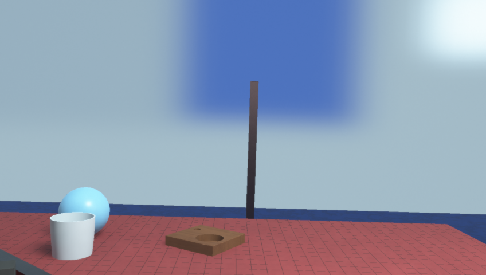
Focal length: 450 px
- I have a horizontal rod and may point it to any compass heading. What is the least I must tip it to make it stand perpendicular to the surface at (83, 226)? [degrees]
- roughly 2 deg
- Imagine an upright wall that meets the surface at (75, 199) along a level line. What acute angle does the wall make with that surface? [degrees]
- roughly 42 deg
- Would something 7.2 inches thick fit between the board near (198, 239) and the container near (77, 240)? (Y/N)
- N
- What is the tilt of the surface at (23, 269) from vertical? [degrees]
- roughly 89 deg
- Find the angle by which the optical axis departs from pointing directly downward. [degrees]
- roughly 87 deg
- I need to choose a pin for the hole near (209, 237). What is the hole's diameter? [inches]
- roughly 1.4 inches
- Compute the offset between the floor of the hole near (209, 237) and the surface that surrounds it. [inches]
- roughly 0.3 inches
